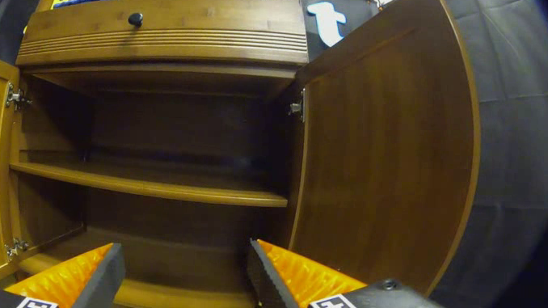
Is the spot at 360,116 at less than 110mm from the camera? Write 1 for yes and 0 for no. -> 0
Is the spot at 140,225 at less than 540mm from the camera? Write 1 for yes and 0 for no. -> 0
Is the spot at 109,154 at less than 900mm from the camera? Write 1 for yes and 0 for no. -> 1
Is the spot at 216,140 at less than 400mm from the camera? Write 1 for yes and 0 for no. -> 0
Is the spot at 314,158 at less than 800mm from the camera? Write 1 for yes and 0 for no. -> 1
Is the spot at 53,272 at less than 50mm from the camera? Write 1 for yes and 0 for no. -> 0
